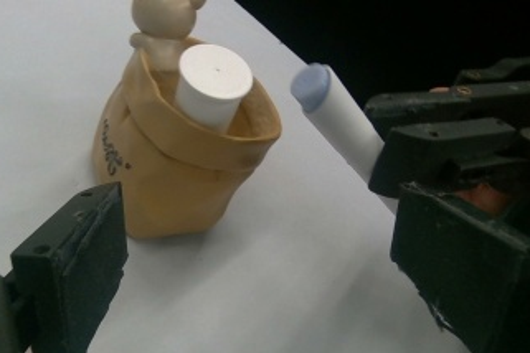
1. Tell me how wide the white cylinder located at (213, 86) is. (Unit: inches) Answer in JSON.
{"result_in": 0.9}
2. Which is farther away in this picture, the tan bear-shaped holder or the white cylinder located at (213, 86)? Answer in JSON.
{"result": "tan bear-shaped holder"}
